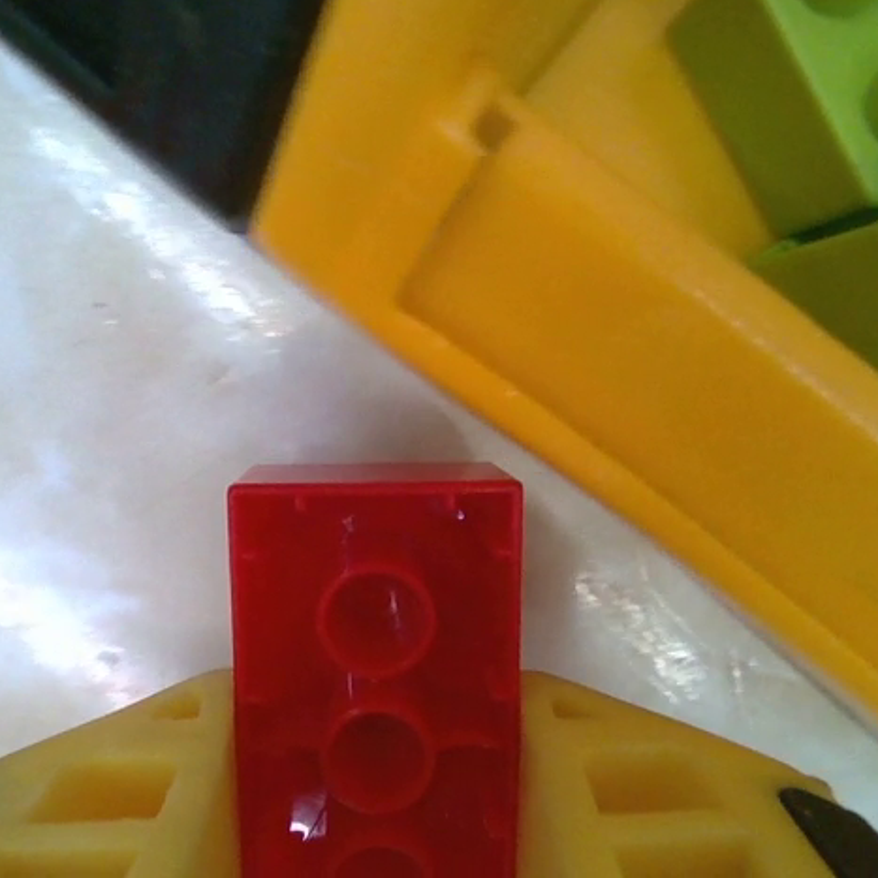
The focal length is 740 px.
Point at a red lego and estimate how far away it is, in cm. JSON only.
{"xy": [375, 572], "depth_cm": 7.6}
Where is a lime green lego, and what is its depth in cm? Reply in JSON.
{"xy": [826, 78], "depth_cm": 7.7}
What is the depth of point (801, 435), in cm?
6.1
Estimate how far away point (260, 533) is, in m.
0.079
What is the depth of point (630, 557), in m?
0.106
